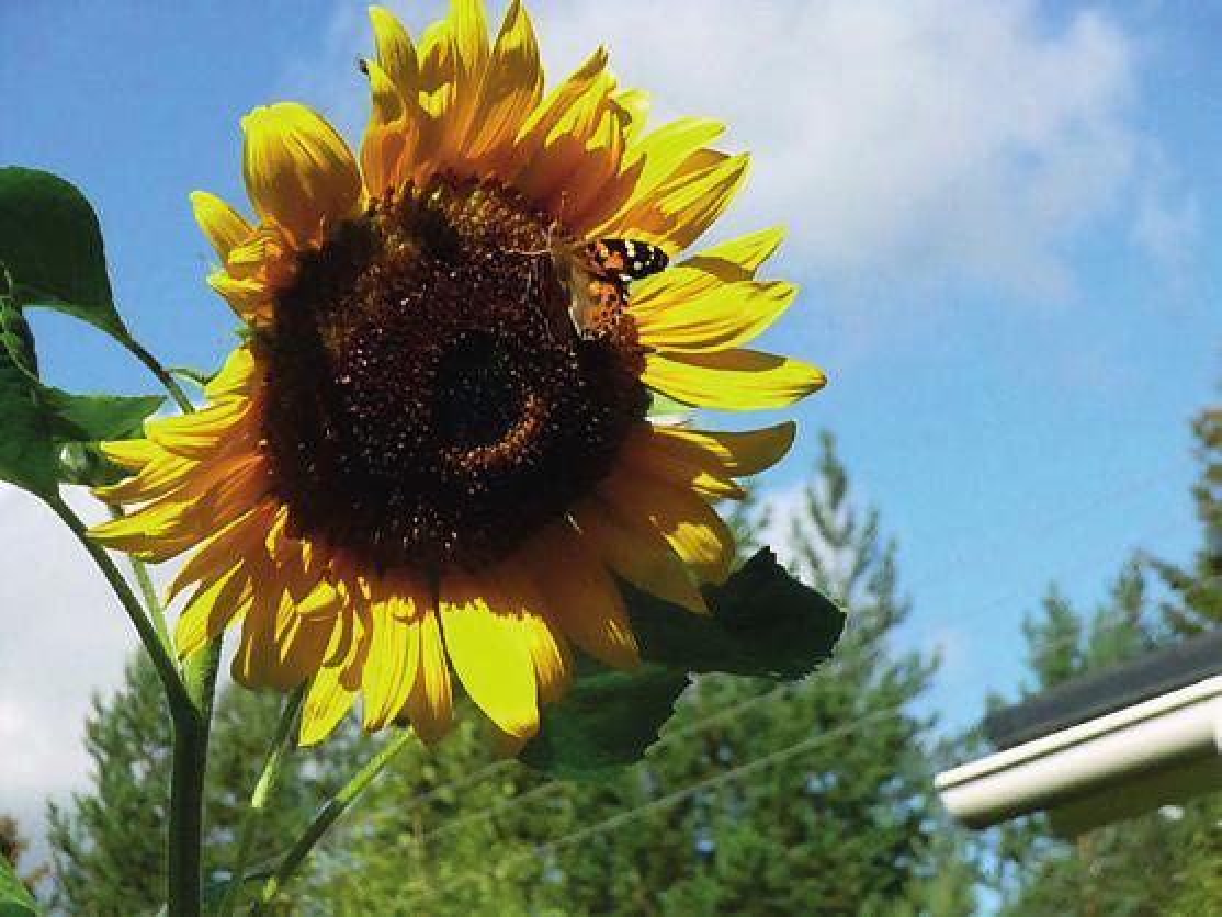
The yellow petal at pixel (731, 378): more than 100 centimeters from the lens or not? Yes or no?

no

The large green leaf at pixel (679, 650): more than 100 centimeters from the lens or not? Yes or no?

no

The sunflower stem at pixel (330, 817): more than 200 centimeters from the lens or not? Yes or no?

no

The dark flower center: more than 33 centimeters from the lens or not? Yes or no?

yes

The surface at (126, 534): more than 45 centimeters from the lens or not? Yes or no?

yes

